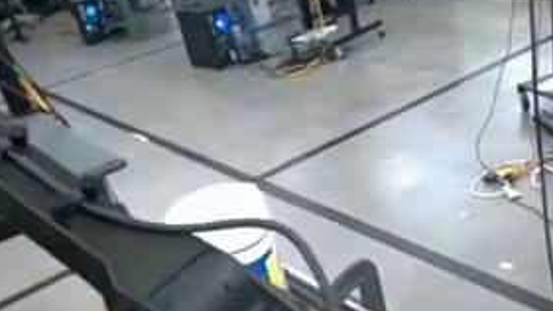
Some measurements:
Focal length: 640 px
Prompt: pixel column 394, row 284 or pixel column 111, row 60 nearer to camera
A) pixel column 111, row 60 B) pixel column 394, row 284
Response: B

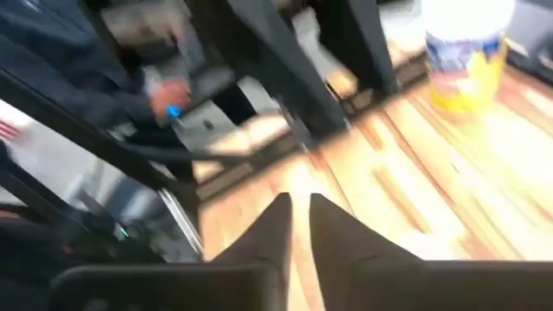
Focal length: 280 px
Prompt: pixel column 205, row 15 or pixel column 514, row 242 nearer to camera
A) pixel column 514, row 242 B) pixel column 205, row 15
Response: B

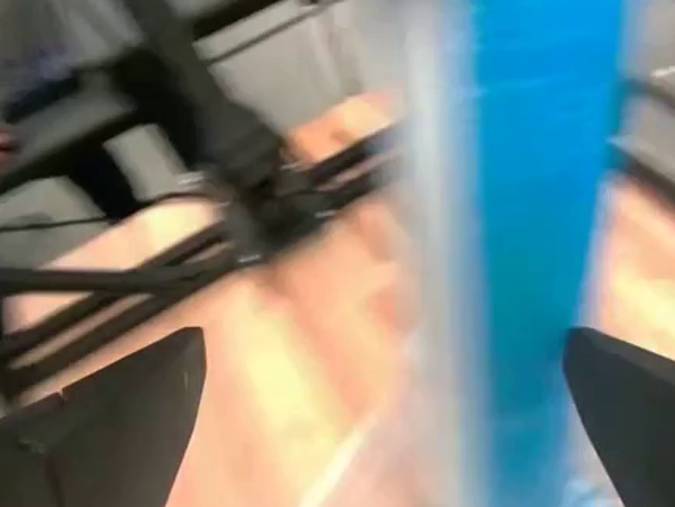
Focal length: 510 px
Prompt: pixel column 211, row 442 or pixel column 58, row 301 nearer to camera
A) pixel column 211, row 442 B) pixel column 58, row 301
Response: A

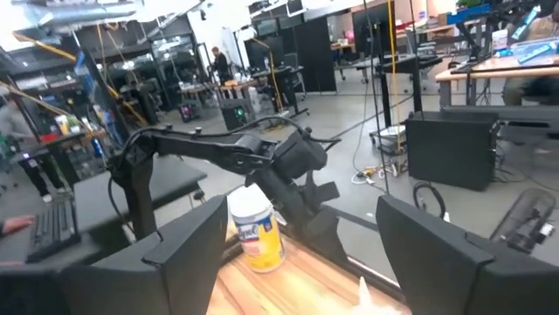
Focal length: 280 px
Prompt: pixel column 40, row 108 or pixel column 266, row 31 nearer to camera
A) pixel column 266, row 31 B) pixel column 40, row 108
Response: B

